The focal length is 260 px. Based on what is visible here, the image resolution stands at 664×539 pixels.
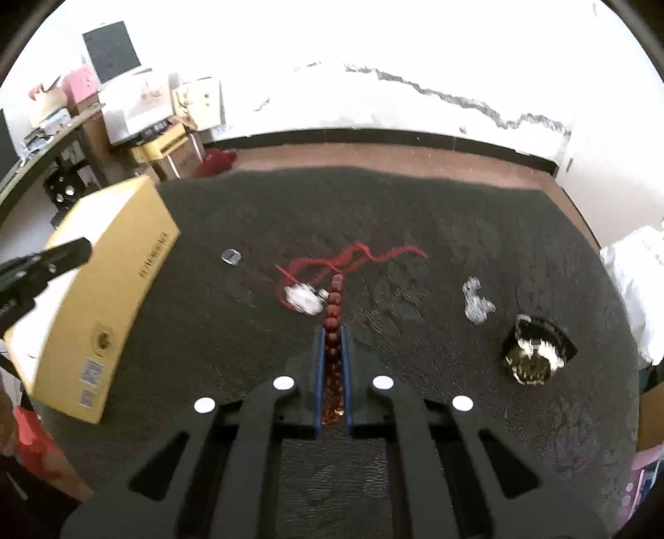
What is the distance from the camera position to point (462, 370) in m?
0.19

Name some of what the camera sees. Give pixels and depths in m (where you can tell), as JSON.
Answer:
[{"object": "silver chain", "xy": [476, 301]}, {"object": "yellow box", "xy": [120, 265], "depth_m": 0.221}, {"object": "red bead bracelet", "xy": [334, 307]}]

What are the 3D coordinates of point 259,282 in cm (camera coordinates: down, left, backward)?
(1.2, 7.9, -26.5)

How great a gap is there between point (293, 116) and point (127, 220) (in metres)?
1.41

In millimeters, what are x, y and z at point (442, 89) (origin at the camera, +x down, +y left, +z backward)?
(-1009, -602, -1045)

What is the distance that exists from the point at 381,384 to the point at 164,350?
0.821 ft

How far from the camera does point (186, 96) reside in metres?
1.07

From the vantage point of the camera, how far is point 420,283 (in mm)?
249

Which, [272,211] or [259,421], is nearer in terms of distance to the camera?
[259,421]

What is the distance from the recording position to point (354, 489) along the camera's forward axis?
0.14 m

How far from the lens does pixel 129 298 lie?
23.6 cm

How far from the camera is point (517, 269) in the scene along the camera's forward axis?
9.71 inches

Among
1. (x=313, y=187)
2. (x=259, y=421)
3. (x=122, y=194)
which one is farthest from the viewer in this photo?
(x=313, y=187)

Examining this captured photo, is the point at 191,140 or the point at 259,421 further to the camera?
the point at 191,140

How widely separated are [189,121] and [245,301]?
5.067 feet

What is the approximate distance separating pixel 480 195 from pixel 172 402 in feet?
1.57

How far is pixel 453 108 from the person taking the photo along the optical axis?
1.11 meters

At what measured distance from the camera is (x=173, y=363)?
0.690 feet
